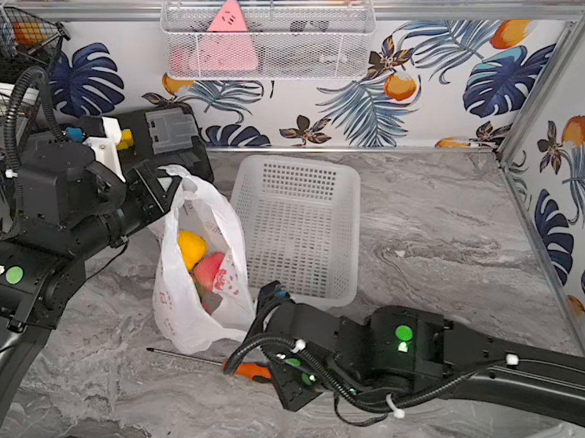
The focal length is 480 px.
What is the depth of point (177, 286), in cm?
65.6
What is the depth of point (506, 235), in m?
1.085
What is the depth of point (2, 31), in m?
0.998
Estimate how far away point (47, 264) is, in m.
0.433
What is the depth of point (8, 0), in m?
0.941
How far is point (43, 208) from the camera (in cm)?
44.5
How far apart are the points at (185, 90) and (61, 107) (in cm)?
31.9
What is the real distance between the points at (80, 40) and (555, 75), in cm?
102.3
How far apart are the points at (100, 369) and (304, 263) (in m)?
0.451
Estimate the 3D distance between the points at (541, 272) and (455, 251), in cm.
17.8
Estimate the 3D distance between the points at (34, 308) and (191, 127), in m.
0.685
